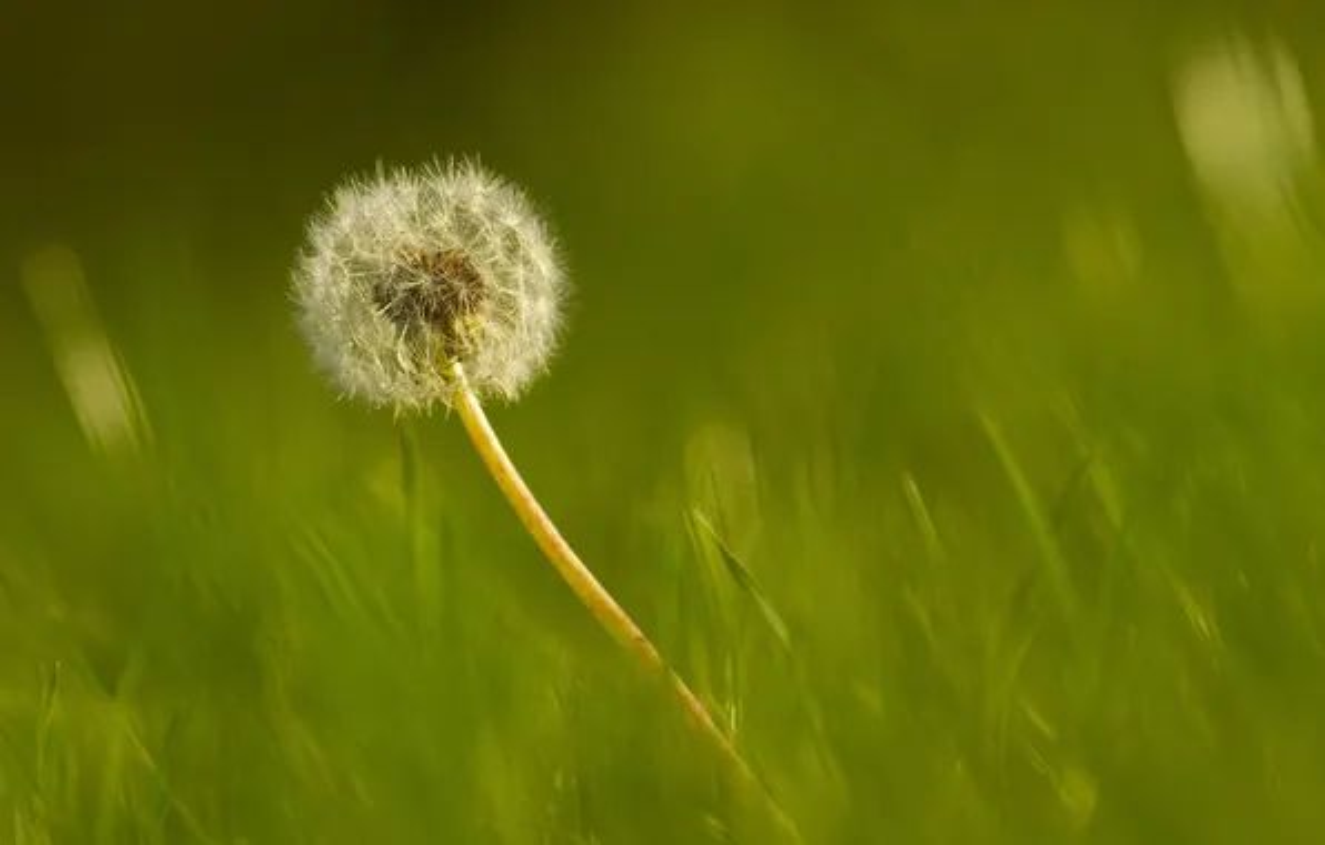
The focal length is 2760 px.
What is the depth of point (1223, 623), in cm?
36.6
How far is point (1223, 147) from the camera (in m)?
0.45
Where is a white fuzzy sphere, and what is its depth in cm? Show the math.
Location: (430, 285)
Edge pixels: (294, 290), (565, 283)
Size in pixels = sqrt((565 - 294)^2 + (290 - 283)^2) = 271 px
True size ≈ 4.2 cm
Depth = focal length * true size / size in pixels = 2760 * 4.2 / 271 = 42.8 cm
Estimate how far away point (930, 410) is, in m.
0.56
